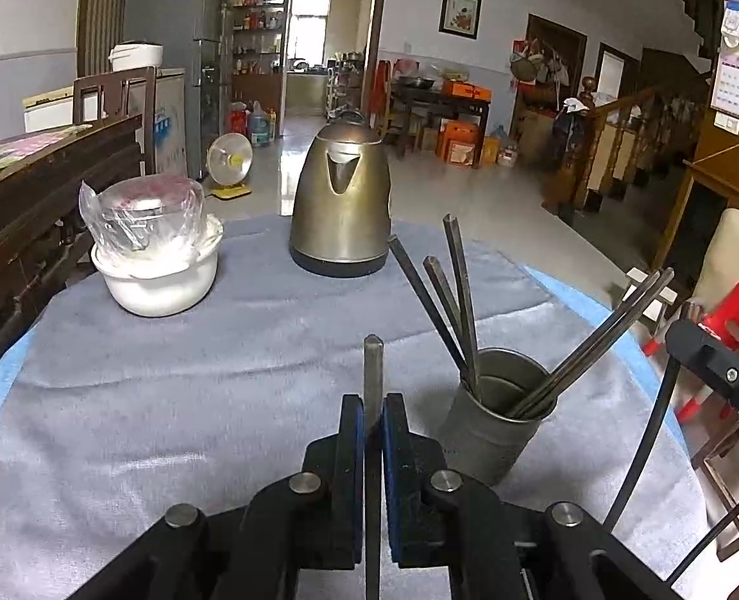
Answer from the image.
1. How far does the spot at (564, 325) lie from the point of view of this shot? (Unit: feet) Format: JSON
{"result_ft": 1.7}
2. What's the depth of the spot at (185, 182) in this frame? (Unit: feet) Format: JSON
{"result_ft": 1.4}
3. What is the true 3D distance from the spot at (514, 111) to the spot at (307, 36)? (Unit: feet) Format: JSON
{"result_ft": 8.7}
4. Which one's nearer, the spot at (356, 21) or the spot at (589, 221)? Format: JSON
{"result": "spot at (589, 221)"}
5. How far is the spot at (186, 166) from where the picture was taken? (Unit: feet) Format: JSON
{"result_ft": 7.8}
6. i need the depth for the spot at (307, 36)
(Unit: feet) Format: JSON
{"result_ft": 12.4}
